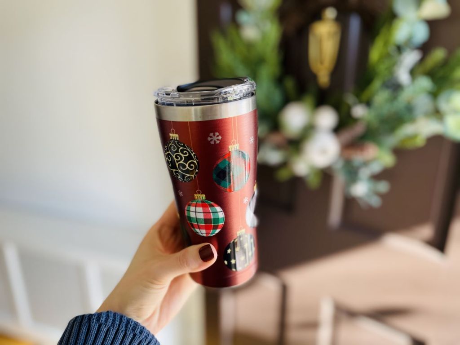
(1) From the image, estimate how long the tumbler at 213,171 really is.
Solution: 17.9 cm
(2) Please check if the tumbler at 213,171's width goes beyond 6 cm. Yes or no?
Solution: Yes
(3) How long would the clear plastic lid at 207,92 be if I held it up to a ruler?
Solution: 8.3 cm
